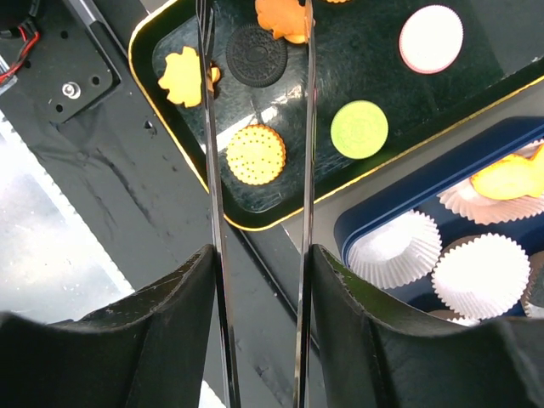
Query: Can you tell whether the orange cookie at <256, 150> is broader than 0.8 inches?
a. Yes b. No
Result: a
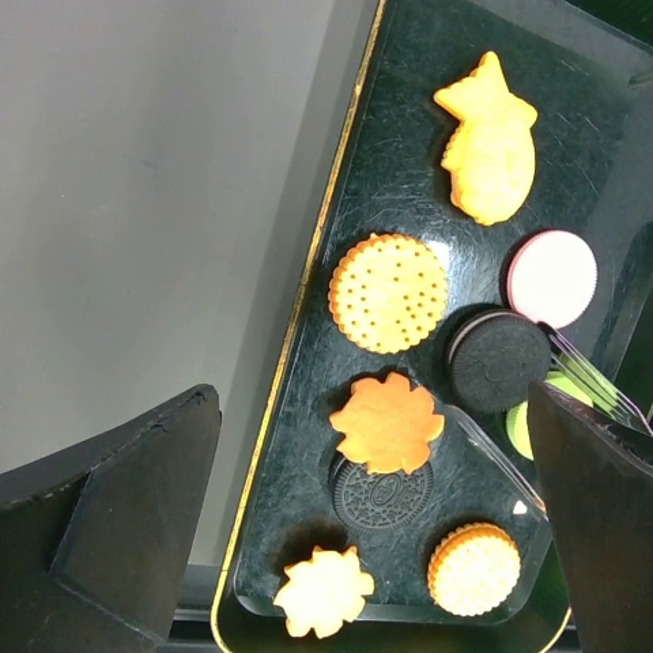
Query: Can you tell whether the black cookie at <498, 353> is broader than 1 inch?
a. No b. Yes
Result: b
